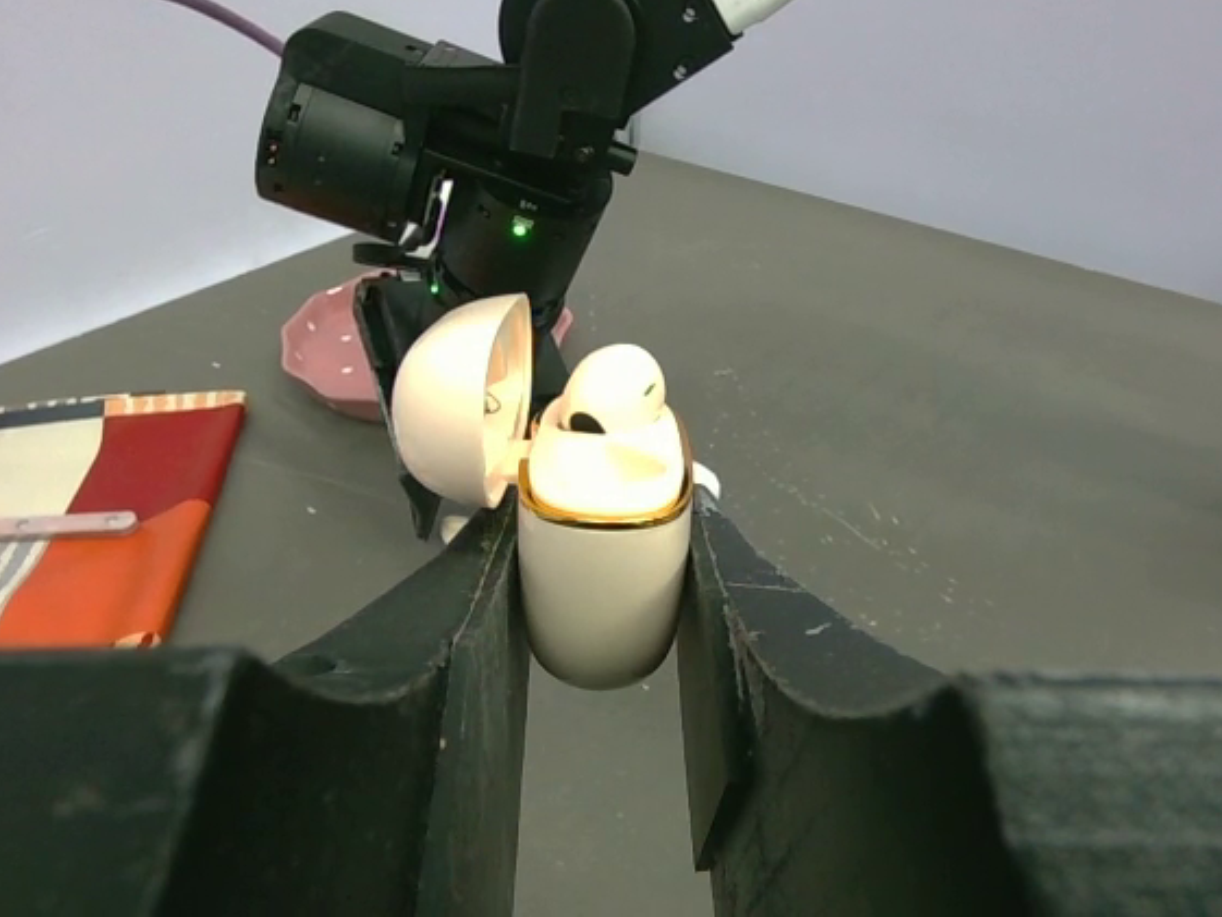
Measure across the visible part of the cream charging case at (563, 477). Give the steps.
Physical size ≈ 5.1 cm
Edges: (450, 312), (672, 635)
Size in the image = √((672 − 450)² + (635 − 312)²) = 392 px
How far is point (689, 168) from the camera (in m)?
0.906
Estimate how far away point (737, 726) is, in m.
0.069
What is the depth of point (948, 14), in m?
0.737
